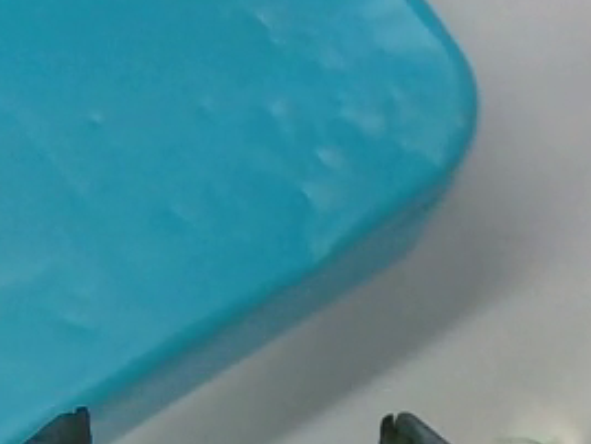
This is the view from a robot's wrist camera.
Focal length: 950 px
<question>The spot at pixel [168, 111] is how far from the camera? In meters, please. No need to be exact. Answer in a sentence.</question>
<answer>Measured from the camera, the spot at pixel [168, 111] is 0.21 m away.</answer>
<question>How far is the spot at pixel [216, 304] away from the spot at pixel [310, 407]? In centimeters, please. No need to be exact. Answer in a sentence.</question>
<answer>The direct distance between the spot at pixel [216, 304] and the spot at pixel [310, 407] works out to 7 cm.</answer>
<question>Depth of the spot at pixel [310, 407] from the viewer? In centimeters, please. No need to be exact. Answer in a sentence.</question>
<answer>The range from the camera to the spot at pixel [310, 407] is 26 cm.</answer>
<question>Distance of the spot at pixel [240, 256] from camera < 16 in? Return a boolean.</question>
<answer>true</answer>
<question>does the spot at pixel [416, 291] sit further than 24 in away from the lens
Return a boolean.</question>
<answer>false</answer>
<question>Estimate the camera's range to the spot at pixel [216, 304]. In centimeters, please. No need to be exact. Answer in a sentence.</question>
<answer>The distance between the lens and the spot at pixel [216, 304] is 20 cm.</answer>
